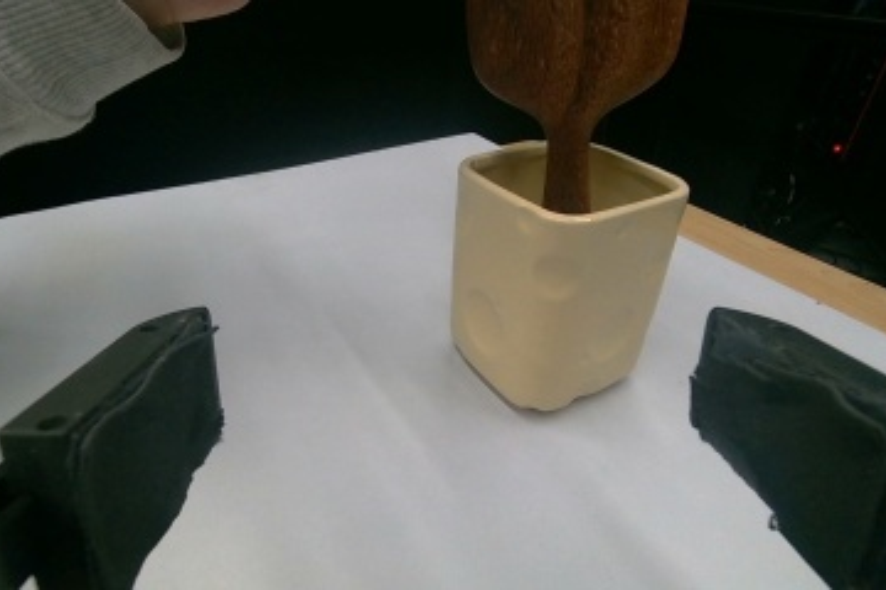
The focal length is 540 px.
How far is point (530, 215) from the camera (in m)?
0.209
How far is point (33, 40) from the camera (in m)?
0.209
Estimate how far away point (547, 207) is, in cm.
24.5
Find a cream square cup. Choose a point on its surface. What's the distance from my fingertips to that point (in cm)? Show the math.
Where the fingertips would meet: pixel (452, 325), depth ~ 11.2 cm
Cream square cup: pixel (557, 279), depth ~ 21.6 cm
Ahead = object depth - fingertip depth = 21.6 - 11.2 = 10.4 cm
Right of the fingertips ~ 5.0 cm
Down from the fingertips ~ -1.3 cm
Straight-line distance = sqrt(ahead**2 + right**2 + down**2) = sqrt(10.4**2 + 5.0**2 + (-1.3)**2) = 11.6 cm
